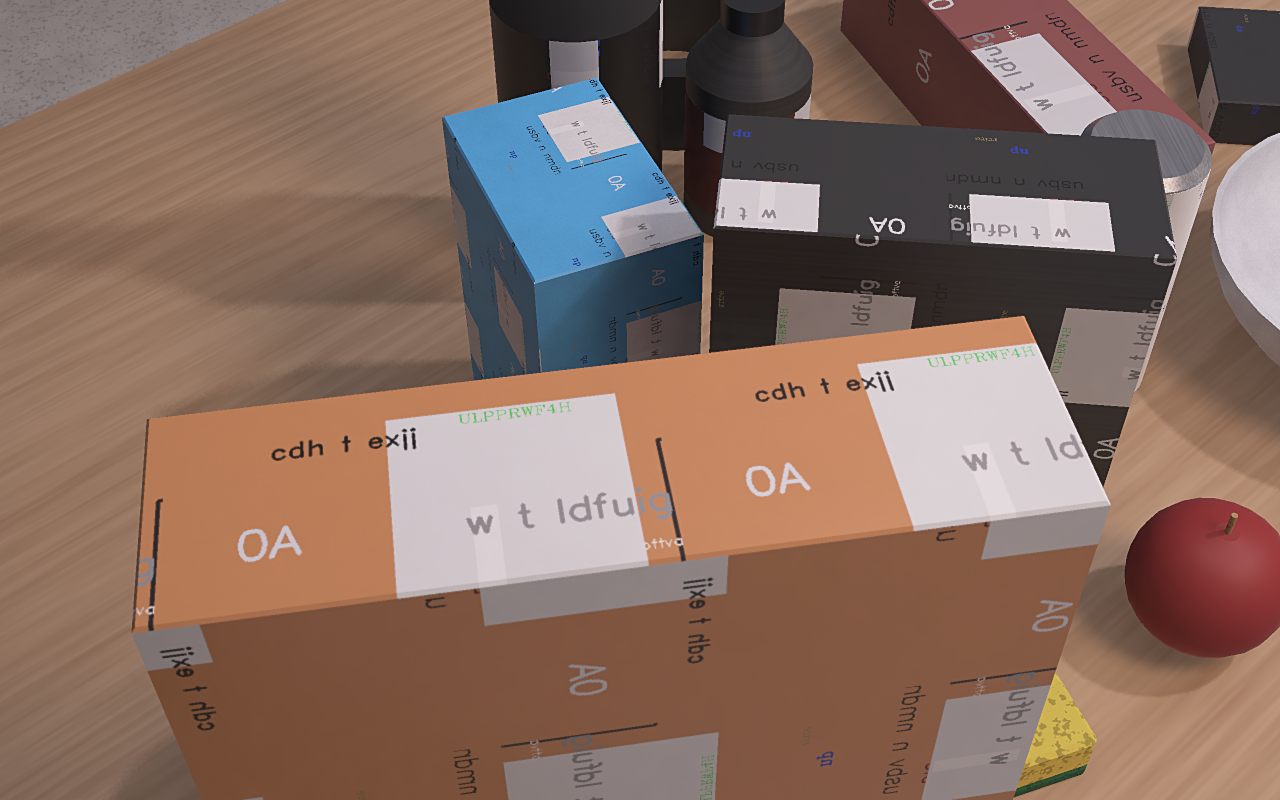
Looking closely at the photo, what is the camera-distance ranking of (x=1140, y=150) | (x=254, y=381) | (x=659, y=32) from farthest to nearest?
(x=254, y=381) > (x=659, y=32) > (x=1140, y=150)

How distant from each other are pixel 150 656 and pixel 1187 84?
29.25 inches

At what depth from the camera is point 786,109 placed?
753 mm

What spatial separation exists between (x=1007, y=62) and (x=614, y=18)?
0.232 meters

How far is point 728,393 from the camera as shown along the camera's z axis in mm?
352

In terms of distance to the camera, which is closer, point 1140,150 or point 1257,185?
point 1140,150

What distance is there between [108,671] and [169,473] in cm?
33.4

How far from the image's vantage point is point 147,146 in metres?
0.865

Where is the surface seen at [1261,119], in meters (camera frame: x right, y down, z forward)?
(0.330, -0.149, 0.845)

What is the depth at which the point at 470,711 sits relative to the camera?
1.148 ft

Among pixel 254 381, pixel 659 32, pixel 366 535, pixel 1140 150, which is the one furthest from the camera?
pixel 254 381

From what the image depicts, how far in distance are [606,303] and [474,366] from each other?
0.507 feet

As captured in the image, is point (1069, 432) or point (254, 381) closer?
point (1069, 432)

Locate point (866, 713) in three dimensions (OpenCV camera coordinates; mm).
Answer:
(54, 74, 377)

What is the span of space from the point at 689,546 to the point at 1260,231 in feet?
1.820

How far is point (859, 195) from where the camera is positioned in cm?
52.1

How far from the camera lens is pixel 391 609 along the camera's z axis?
31.8cm

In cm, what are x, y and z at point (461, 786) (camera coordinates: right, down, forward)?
(-4.2, 9.0, 37.3)

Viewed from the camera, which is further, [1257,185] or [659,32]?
[1257,185]

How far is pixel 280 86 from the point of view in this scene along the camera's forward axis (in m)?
0.901

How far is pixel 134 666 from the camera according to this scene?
25.15 inches

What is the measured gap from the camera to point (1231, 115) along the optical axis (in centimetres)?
84.6

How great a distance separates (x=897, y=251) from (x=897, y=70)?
39.8cm
